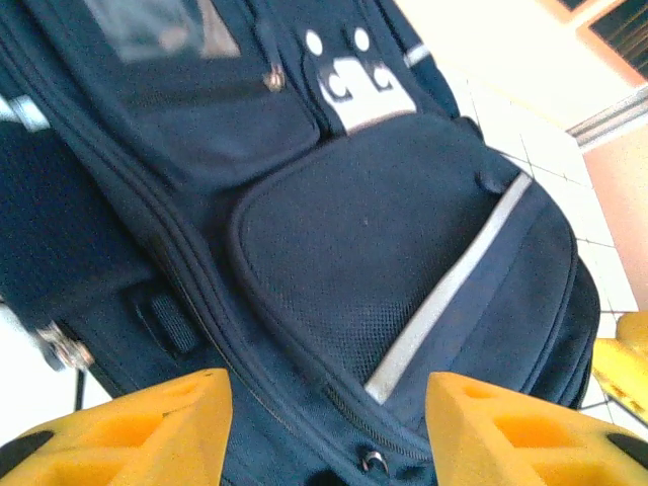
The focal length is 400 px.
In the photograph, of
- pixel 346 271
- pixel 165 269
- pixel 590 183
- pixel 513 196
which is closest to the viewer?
pixel 165 269

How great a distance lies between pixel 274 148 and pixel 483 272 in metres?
0.137

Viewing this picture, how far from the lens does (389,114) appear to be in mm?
299

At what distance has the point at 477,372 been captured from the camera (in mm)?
200

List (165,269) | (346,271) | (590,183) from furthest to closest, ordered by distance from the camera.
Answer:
(590,183), (346,271), (165,269)

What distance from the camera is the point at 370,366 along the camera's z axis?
169 mm

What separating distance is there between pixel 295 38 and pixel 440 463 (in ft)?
0.860

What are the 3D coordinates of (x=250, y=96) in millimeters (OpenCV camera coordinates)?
(-39, -81, 217)

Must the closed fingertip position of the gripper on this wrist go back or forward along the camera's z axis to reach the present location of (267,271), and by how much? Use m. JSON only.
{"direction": "forward", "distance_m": 0.075}

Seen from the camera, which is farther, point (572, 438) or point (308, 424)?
point (308, 424)

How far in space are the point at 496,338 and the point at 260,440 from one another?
133 mm

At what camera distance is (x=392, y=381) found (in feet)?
0.559

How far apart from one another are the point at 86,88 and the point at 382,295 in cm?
15.5

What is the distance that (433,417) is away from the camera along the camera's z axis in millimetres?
89

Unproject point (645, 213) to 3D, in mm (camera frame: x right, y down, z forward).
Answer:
(515, -51, 631)

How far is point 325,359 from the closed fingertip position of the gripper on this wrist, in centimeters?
6.7

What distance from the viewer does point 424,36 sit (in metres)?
0.467

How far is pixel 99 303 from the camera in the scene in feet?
0.475

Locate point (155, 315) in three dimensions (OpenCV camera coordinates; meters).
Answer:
(-0.065, 0.027, 0.156)

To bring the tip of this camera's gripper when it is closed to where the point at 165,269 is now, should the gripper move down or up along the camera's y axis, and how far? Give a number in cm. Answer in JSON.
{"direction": "up", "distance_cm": 2.5}

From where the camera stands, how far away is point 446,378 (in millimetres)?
85

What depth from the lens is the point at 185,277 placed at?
6.06 inches

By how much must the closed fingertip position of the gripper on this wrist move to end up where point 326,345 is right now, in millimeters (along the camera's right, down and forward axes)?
(0, 6, 68)

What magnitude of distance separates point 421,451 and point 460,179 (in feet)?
0.617

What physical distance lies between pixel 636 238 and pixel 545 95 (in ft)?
0.894

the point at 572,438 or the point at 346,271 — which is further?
the point at 346,271
